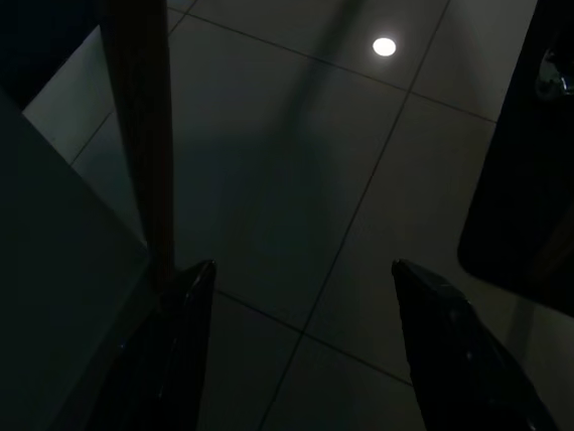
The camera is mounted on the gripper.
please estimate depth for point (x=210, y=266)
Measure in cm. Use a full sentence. The camera is separated from point (x=210, y=266) by 11.0 cm.
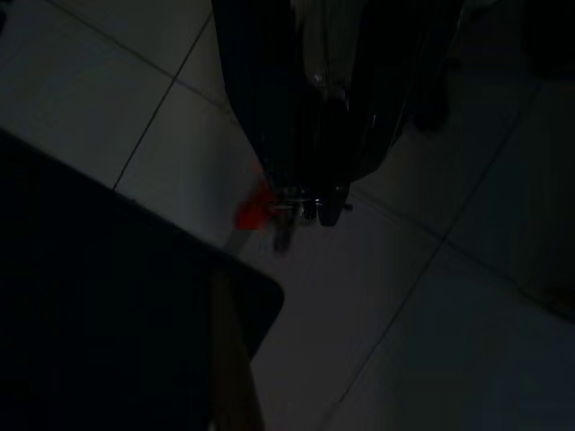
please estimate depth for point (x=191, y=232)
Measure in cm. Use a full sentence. The camera is separated from point (x=191, y=232) by 70.3 cm.
